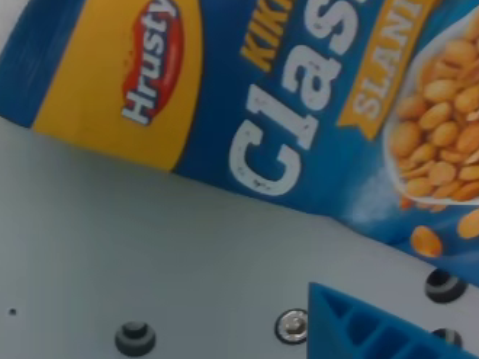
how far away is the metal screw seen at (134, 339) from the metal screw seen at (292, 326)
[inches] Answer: 2.7 inches
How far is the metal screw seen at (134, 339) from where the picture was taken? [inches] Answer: 15.2 inches
